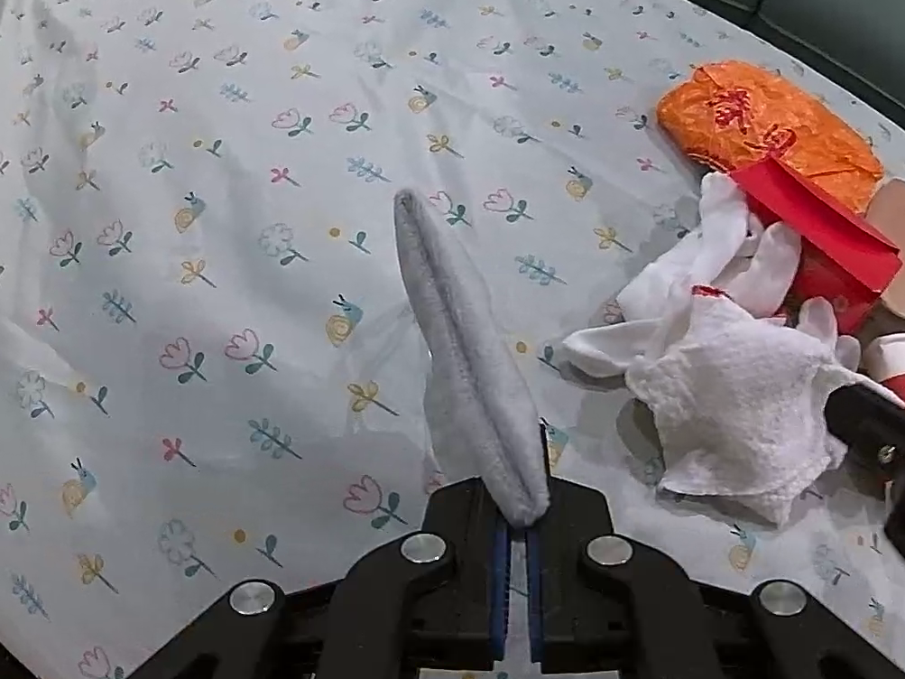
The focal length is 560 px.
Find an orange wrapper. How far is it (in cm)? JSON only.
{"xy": [734, 114], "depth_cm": 29.6}
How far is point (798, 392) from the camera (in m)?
0.20
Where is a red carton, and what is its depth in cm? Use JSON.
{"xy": [849, 265], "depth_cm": 20.9}
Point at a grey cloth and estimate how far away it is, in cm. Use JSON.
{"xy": [494, 407], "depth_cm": 9.9}
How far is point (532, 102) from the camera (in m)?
0.31
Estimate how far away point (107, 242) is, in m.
0.21
